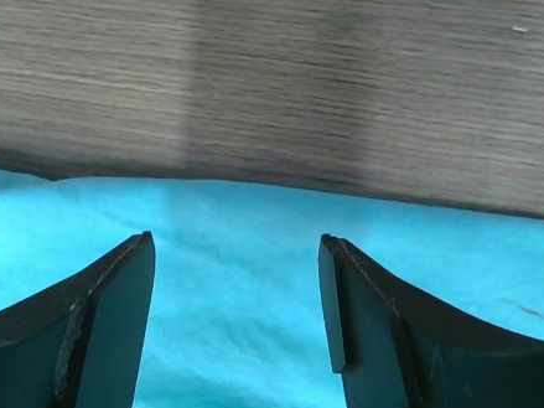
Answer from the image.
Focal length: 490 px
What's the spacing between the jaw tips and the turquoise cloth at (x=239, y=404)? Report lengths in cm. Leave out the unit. 9.7
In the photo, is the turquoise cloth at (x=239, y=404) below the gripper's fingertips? yes
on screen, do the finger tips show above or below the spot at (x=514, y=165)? below
